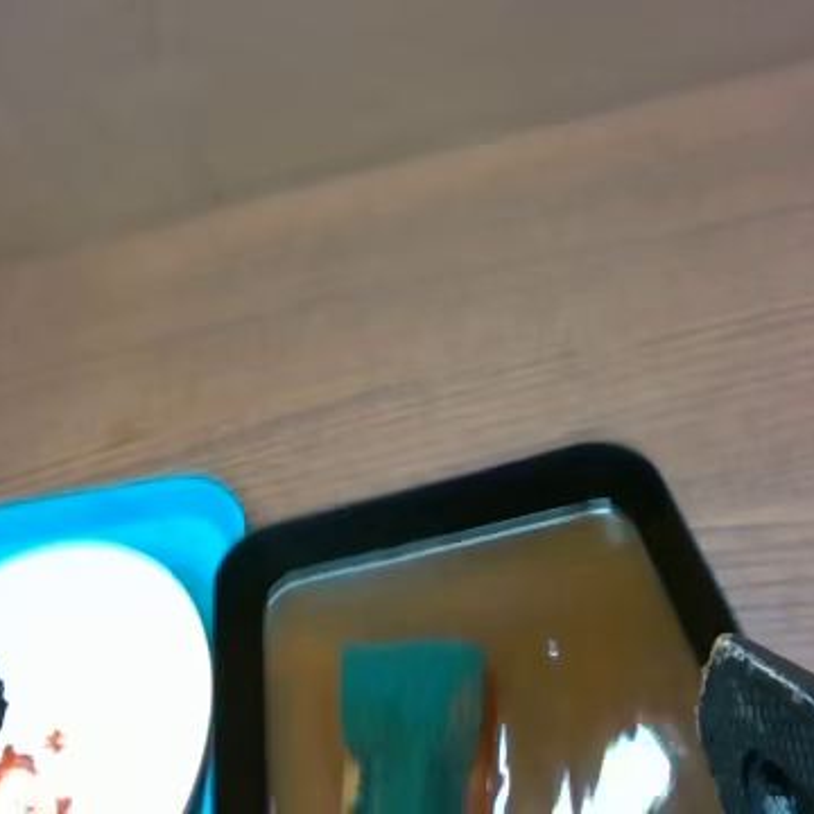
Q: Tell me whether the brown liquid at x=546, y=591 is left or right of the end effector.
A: right
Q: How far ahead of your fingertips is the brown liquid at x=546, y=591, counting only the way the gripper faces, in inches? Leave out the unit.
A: 6.9
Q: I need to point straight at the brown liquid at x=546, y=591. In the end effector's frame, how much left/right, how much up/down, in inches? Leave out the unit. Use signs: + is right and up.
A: [3.2, -5.0]
